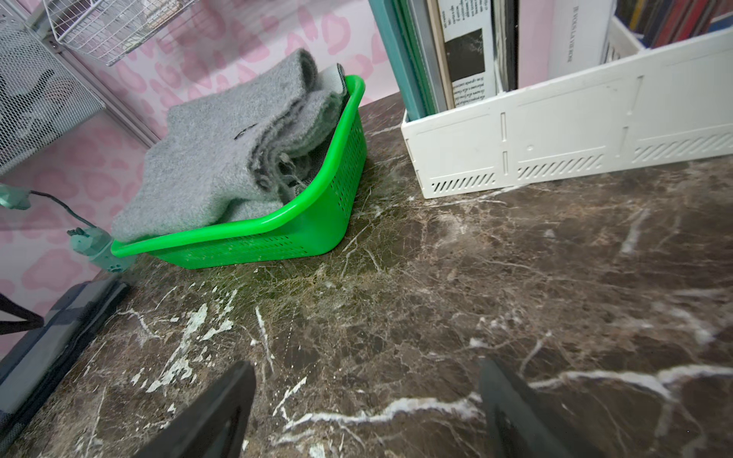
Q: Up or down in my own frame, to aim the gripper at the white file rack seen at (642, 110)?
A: up
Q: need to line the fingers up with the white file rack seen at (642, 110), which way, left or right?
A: right
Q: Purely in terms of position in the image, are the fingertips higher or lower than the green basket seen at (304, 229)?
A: lower
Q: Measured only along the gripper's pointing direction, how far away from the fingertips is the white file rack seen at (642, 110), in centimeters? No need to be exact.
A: 14 cm
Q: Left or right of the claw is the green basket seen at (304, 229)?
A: left
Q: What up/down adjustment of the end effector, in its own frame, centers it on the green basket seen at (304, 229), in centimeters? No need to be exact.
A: 3 cm down
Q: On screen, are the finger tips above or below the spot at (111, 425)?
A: above
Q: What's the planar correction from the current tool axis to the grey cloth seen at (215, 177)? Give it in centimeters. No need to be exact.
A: 13 cm left; 3 cm up
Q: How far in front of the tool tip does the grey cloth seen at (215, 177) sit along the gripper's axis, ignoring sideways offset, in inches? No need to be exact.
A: 6 in
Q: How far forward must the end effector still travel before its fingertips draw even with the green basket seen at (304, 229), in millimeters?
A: 168 mm
